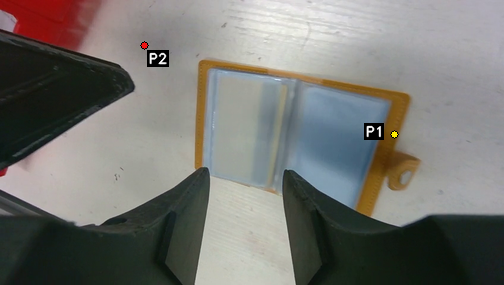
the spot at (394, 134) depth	183mm.
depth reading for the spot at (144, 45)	231mm.
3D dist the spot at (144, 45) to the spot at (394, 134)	219mm.
